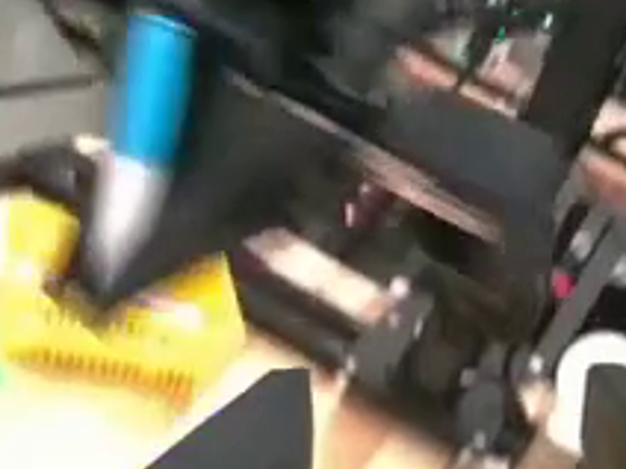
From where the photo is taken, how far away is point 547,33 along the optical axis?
588mm

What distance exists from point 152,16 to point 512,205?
10.8cm

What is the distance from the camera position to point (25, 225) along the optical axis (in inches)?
25.13

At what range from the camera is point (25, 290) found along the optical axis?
60.1cm

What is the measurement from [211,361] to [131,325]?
0.182 feet

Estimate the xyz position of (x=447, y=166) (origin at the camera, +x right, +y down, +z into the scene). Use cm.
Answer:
(3.6, -1.8, 25.2)

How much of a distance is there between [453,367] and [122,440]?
25.4 cm

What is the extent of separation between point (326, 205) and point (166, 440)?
0.351 meters

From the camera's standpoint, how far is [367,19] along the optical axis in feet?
0.842

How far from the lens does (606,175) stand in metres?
1.817

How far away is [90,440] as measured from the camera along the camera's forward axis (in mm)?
551

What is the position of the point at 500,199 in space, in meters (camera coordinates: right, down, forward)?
(0.050, -0.009, 0.249)

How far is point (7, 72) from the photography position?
3502mm

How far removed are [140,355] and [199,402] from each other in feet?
0.176

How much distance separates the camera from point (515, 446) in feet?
2.258

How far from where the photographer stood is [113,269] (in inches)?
10.00

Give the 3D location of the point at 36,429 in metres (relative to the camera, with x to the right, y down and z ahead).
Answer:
(-0.154, 0.109, 0.544)
